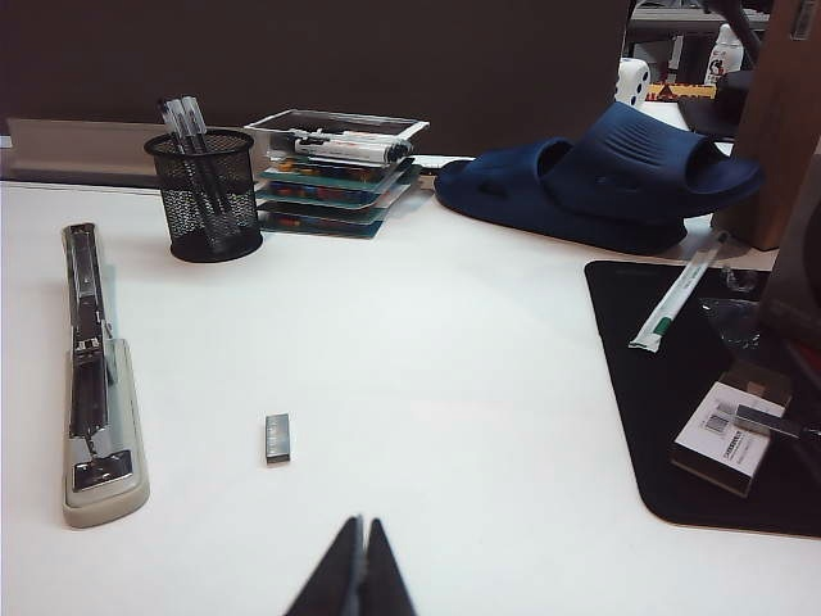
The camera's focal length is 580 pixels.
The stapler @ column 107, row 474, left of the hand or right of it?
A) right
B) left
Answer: B
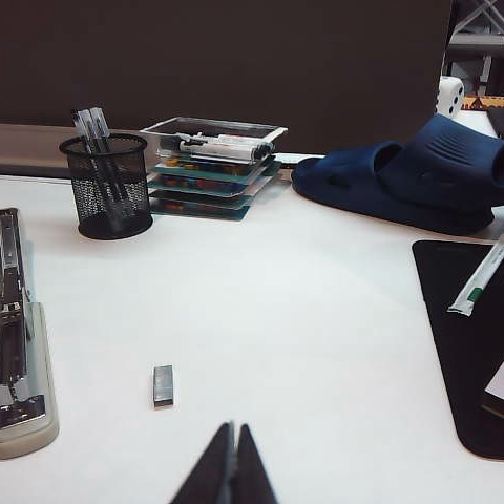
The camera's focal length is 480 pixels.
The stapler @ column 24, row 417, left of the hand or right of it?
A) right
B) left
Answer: B
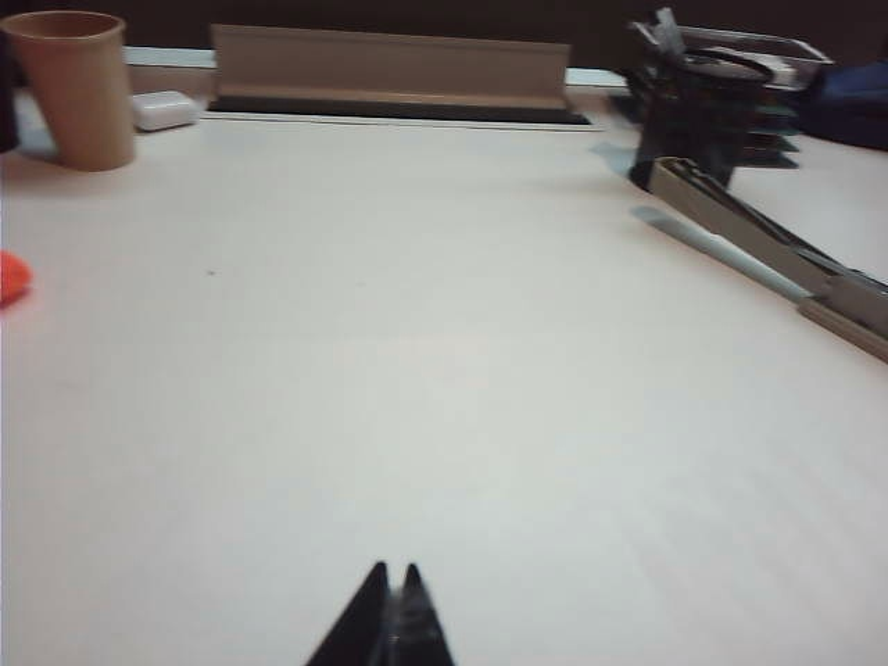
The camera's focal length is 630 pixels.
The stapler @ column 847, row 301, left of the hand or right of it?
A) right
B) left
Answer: A
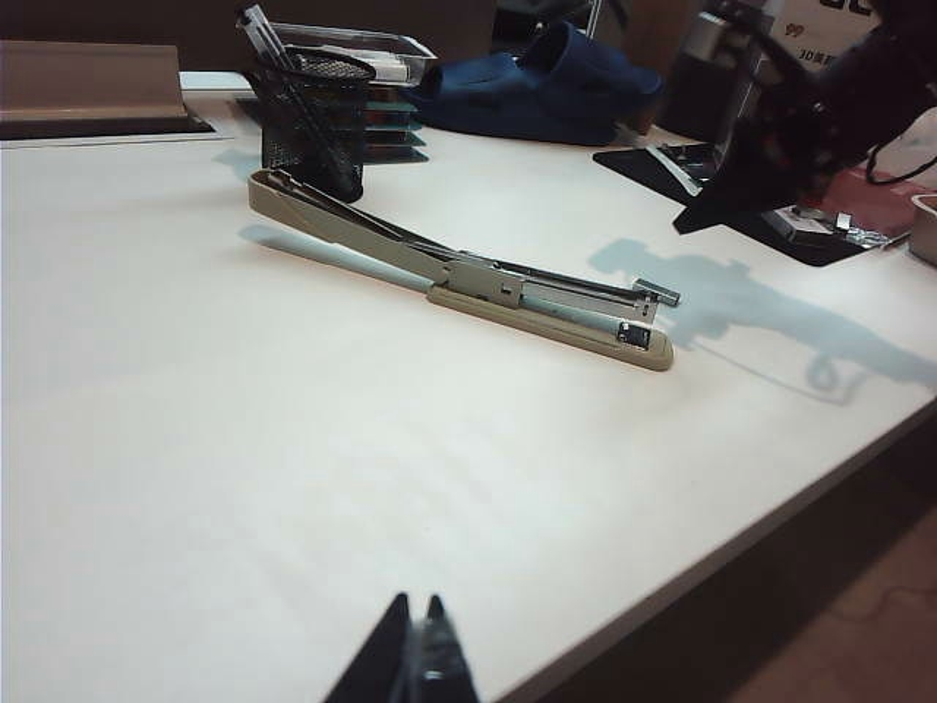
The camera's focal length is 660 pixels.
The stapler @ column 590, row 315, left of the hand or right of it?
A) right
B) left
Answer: A
